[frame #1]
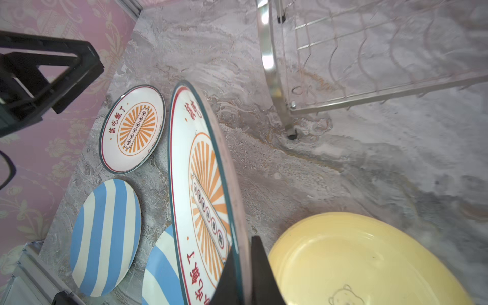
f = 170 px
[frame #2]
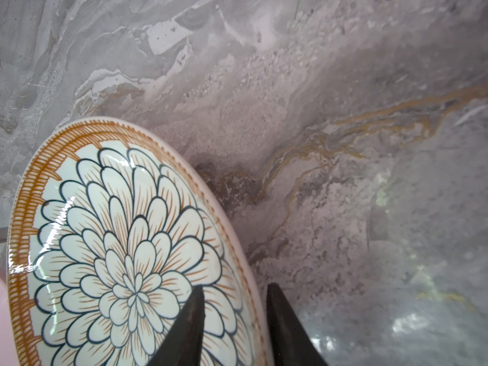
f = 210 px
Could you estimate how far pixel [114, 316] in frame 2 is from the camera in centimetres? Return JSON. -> {"answer_cm": 14.9}
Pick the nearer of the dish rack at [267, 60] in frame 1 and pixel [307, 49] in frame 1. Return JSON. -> {"answer": "dish rack at [267, 60] in frame 1"}
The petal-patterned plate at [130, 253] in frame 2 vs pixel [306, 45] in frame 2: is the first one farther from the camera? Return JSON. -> {"answer": true}
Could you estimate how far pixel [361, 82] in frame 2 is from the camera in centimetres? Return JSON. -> {"answer_cm": 9.3}
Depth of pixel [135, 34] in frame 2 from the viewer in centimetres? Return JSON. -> {"answer_cm": 14.3}
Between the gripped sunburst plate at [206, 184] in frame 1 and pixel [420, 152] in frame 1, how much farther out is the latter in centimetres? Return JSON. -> {"answer_cm": 5.7}
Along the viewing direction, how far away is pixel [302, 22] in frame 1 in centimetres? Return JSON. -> {"answer_cm": 32.4}
